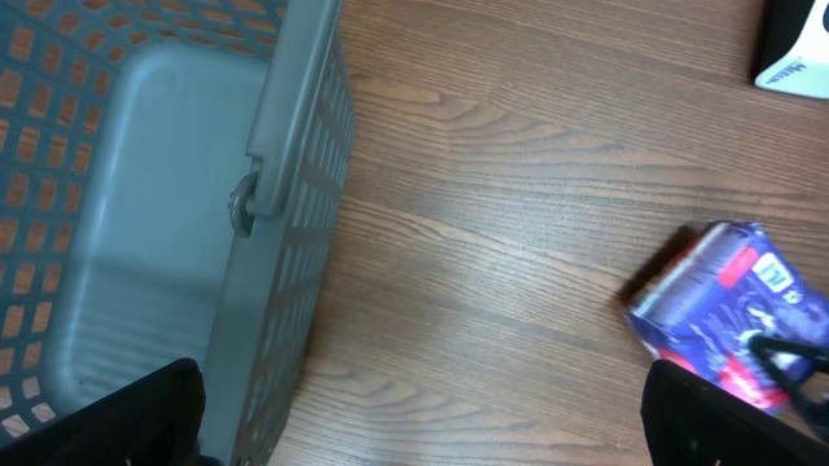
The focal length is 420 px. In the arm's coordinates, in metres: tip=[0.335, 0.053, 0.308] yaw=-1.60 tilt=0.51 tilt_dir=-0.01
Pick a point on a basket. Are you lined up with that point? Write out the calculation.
Basket: pixel (159, 273)
Spot straight below the gripper: (418, 285)
Error right in the picture ≈ -0.256 m
Error up in the picture ≈ 0.009 m
Picture right, in the arm's axes = (cos(yaw), sin(yaw)) = (cos(-1.60), sin(-1.60)) = (-0.029, -1.000)
Picture up, in the arm's axes = (-sin(yaw), cos(yaw)) = (1.000, -0.029)
Move = error right · picture right + error up · picture up = -0.256 · (-0.029, -1.000) + 0.009 · (1.000, -0.029) = (0.016, 0.256) m
Goal = tip + move = (0.335, 0.053) + (0.016, 0.256) = (0.351, 0.309) m
Distance to move = √(0.016² + 0.256²) = 0.256 m
Lined up (within 0.02 m)? 0.256 ≥ 0.02, so no
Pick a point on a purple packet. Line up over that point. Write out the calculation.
Purple packet: pixel (729, 295)
Spot straight below the gripper: (418, 285)
Error right in the picture ≈ 0.248 m
Error up in the picture ≈ -0.001 m
Picture right, in the arm's axes = (cos(yaw), sin(yaw)) = (cos(-1.60), sin(-1.60)) = (-0.029, -1.000)
Picture up, in the arm's axes = (-sin(yaw), cos(yaw)) = (1.000, -0.029)
Move = error right · picture right + error up · picture up = 0.248 · (-0.029, -1.000) + (-0.001) · (1.000, -0.029) = (-0.008, -0.248) m
Goal = tip + move = (0.335, 0.053) + (-0.008, -0.248) = (0.327, -0.195) m
Distance to move = √((-0.008)² + (-0.248)²) = 0.248 m
Lined up to begin with (within 0.02 m)? 0.248 ≥ 0.02, so no
